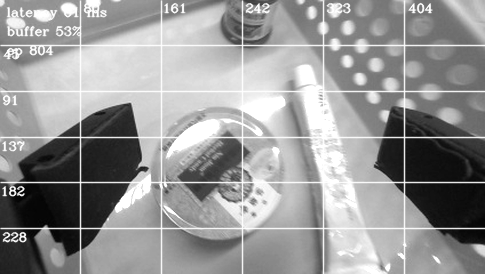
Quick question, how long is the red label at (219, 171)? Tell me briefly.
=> Roughly 0.035 meters at its longest.
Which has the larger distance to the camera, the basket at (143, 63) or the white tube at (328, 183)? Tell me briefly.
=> The basket, it's more distant.
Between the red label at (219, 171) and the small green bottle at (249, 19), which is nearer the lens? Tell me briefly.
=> The red label, by the look of it.
